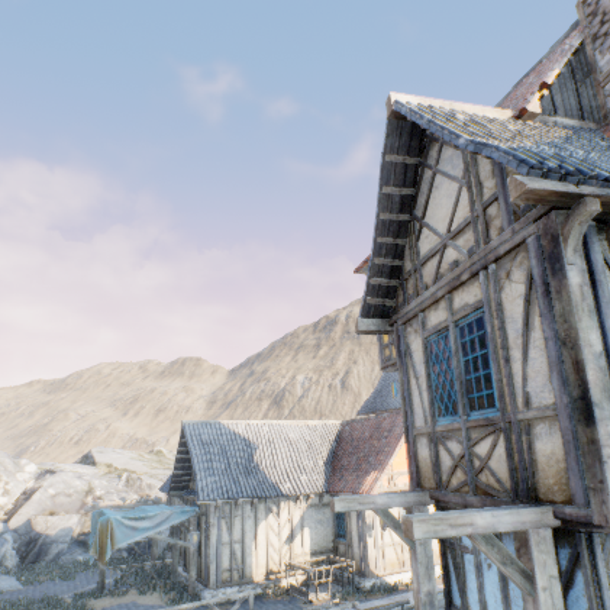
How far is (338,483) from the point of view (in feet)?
59.5

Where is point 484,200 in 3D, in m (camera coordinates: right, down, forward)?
(2.26, -1.29, 5.88)

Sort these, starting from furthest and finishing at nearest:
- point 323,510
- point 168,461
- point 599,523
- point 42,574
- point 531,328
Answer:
1. point 168,461
2. point 42,574
3. point 323,510
4. point 531,328
5. point 599,523

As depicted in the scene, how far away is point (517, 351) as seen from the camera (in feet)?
16.7

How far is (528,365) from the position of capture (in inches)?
194

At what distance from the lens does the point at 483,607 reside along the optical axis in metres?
5.70

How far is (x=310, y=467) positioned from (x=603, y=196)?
17.2 metres

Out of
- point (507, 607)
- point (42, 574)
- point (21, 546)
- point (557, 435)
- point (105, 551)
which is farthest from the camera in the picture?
point (21, 546)

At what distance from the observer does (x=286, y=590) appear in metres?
16.3

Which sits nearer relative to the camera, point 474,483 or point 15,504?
point 474,483

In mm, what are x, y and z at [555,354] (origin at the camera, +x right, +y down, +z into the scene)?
(2481, 500, 4501)

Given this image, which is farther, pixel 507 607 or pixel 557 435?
pixel 507 607

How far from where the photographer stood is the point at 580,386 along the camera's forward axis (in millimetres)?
4224

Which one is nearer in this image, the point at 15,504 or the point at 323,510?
the point at 323,510

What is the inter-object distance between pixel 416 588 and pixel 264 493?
11649 mm

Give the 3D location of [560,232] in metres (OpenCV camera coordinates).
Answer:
(2.55, -0.71, 4.63)

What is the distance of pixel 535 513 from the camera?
434 cm

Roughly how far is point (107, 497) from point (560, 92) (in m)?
31.1

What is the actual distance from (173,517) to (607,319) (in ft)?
52.7

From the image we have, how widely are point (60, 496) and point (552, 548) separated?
100ft

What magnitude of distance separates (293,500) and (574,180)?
54.9 feet

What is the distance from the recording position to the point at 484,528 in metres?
4.19

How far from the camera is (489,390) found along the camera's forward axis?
18.3ft
